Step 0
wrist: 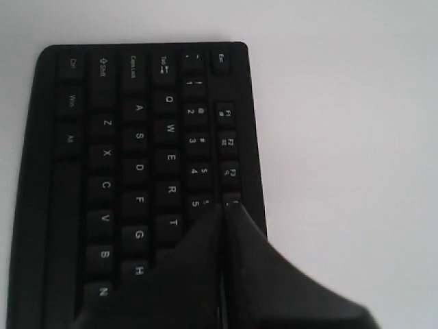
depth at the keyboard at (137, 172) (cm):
21
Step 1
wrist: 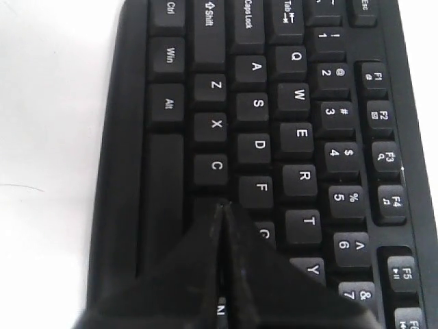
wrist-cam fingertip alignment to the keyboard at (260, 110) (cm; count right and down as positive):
[2, -4]
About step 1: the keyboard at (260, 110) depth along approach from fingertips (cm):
5
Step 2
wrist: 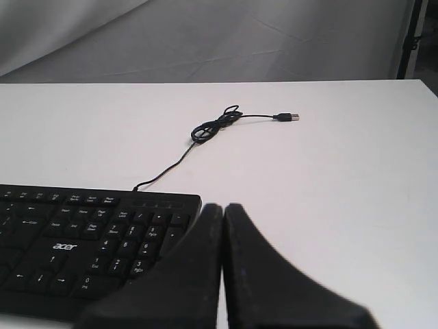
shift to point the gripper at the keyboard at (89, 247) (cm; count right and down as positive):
[-11, 11]
